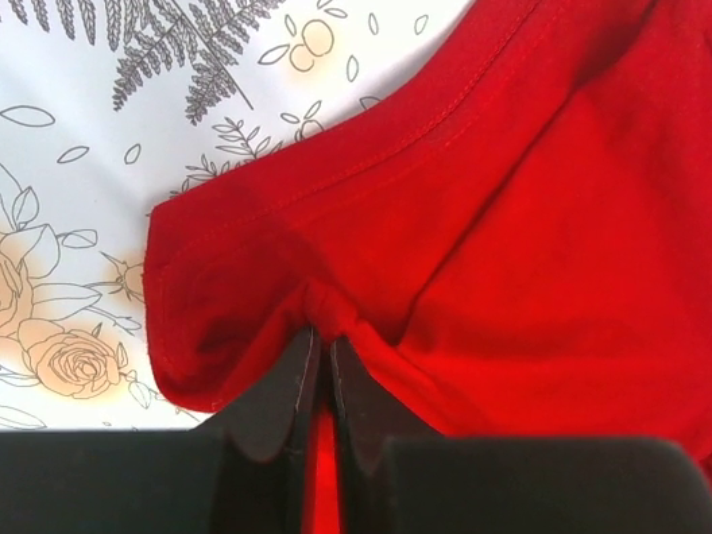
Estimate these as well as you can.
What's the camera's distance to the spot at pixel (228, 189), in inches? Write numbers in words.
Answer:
Six inches
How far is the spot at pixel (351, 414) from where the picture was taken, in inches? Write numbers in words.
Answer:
Three inches
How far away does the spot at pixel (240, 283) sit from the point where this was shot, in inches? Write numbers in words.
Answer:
Six inches
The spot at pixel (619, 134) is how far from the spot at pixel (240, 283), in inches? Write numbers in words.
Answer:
Five inches
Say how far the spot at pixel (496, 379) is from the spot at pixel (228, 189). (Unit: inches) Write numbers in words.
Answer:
Four inches
